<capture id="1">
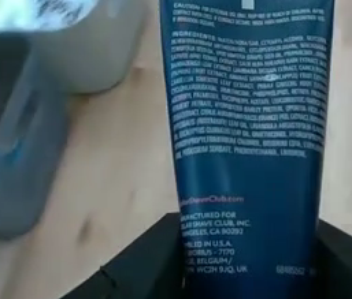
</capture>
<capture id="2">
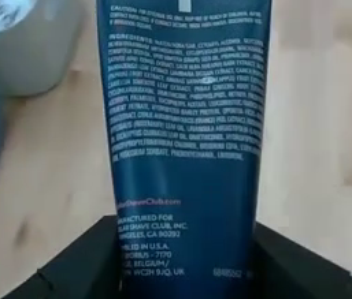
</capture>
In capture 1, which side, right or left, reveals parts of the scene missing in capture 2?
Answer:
Left.
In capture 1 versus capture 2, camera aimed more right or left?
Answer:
Left.
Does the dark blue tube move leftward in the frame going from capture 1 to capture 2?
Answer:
Yes.
